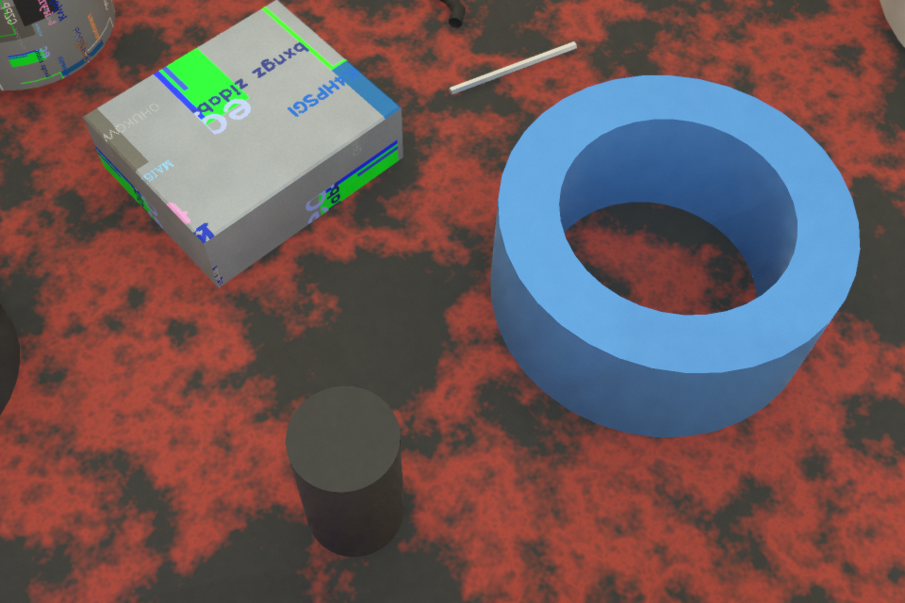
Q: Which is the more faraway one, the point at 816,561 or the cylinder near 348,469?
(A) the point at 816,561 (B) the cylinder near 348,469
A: (A)
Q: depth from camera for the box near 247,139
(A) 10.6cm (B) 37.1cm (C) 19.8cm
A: (B)
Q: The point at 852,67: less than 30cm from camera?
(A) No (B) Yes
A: (A)
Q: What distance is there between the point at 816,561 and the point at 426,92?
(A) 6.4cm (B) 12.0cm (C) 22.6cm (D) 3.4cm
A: (C)
